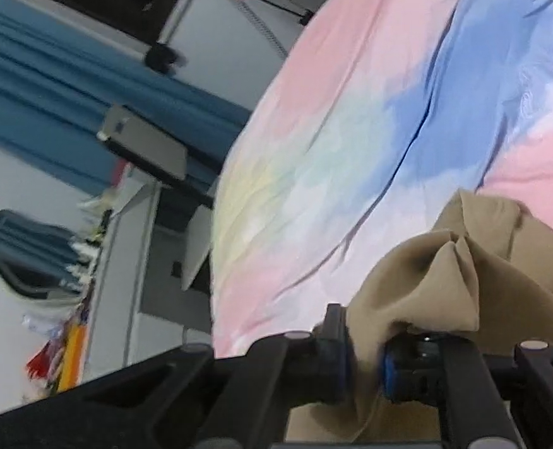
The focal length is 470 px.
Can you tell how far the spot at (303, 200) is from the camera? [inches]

approximately 23.9in

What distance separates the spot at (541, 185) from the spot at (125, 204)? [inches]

approximately 67.8in

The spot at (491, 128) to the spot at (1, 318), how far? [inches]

approximately 71.4in

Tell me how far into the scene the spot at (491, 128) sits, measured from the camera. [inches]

approximately 14.0in

